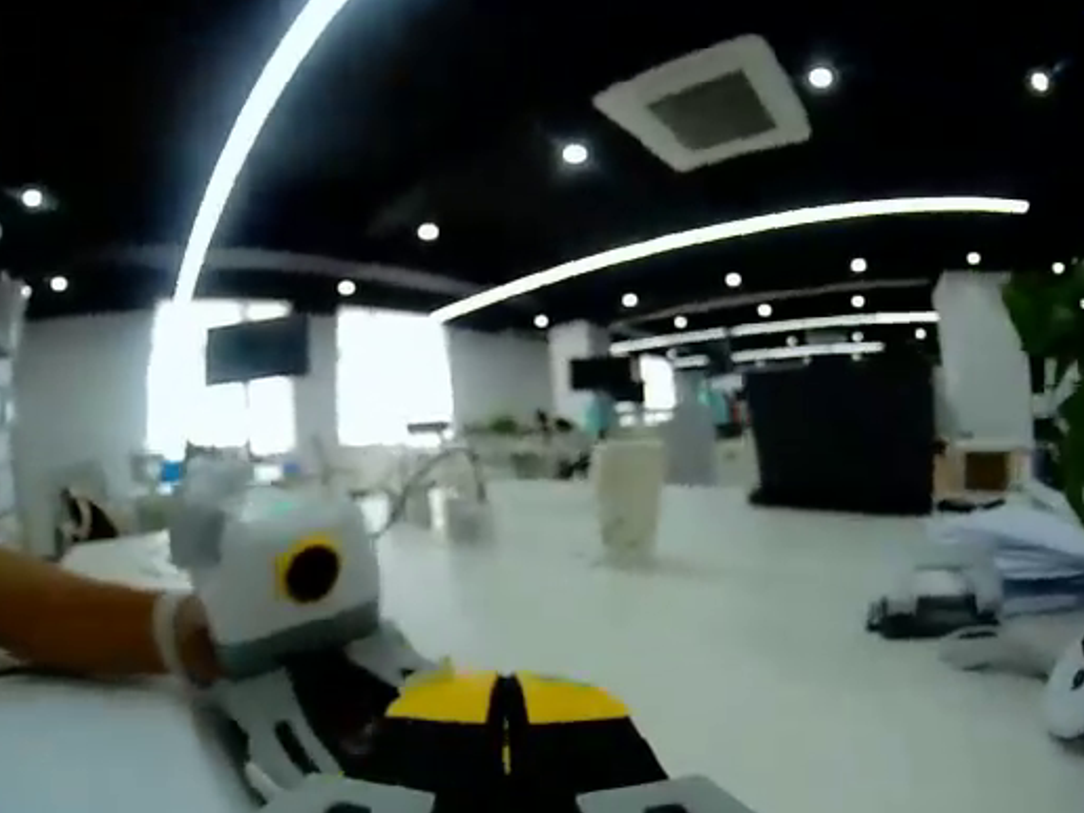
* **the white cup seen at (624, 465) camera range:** 421 mm
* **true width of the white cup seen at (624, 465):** 61 mm
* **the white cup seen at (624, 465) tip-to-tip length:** 125 mm
